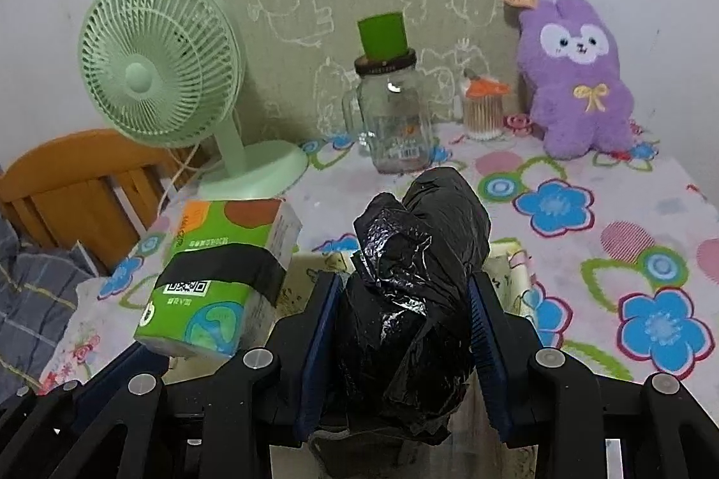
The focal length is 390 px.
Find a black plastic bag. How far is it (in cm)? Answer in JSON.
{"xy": [404, 359], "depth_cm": 9.1}
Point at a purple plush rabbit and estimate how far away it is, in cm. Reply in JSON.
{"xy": [566, 53], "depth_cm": 42.4}
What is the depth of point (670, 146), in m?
0.577
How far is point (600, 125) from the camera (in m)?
0.416
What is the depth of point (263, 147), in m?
0.577
